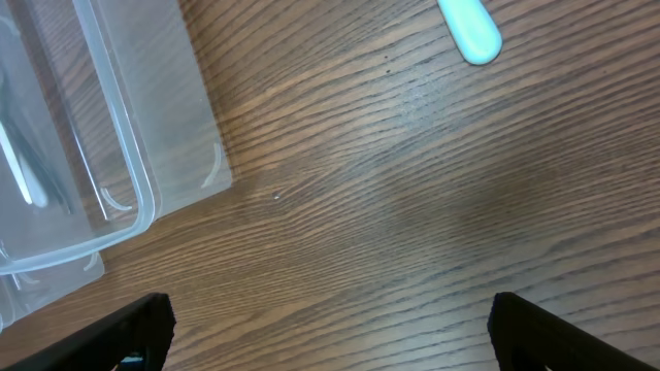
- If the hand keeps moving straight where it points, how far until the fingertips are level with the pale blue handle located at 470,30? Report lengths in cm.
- 14.3 cm.
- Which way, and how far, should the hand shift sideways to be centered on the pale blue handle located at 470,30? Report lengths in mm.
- Right 83 mm.
